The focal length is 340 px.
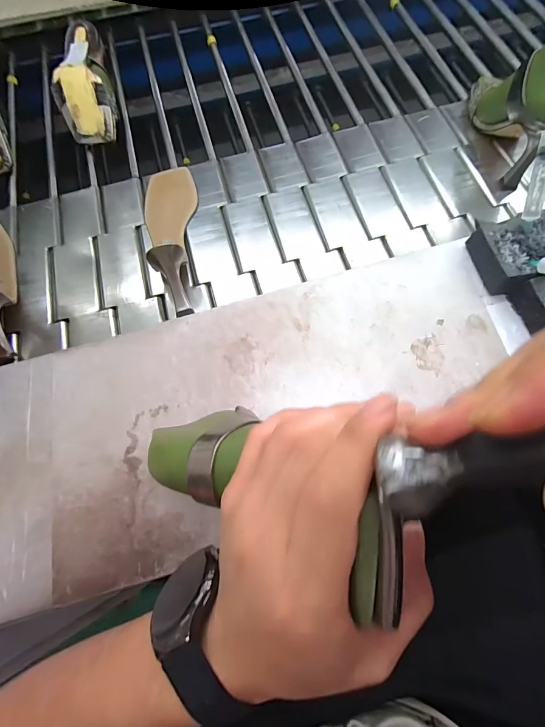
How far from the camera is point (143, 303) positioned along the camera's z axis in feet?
1.527

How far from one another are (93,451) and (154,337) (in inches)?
5.29

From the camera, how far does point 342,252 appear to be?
1.596 ft

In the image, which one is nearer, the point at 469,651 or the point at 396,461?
the point at 396,461

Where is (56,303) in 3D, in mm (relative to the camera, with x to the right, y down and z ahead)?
(-294, -81, 468)

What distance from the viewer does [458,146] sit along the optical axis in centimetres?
55.2

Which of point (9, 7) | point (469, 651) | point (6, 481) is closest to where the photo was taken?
point (6, 481)

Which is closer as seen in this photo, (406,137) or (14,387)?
(14,387)

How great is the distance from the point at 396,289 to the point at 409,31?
64.8 centimetres

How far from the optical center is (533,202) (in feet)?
1.179

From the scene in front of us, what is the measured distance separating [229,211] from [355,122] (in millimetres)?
278

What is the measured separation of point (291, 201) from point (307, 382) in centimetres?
30.8

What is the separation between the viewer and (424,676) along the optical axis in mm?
351

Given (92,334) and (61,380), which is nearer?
(61,380)

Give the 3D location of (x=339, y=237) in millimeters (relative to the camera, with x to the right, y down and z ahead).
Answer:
(96, -182, 495)

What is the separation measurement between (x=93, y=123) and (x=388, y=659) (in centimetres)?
72.3

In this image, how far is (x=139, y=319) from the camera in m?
0.457

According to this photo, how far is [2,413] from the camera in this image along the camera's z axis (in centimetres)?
36.0

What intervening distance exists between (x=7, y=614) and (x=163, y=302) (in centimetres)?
35.2

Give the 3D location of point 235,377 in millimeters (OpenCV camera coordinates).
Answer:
(-40, 15, 370)

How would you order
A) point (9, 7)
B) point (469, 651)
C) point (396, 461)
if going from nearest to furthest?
point (396, 461) → point (469, 651) → point (9, 7)

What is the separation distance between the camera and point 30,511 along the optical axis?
327 millimetres

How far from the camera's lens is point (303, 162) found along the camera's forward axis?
1.804ft
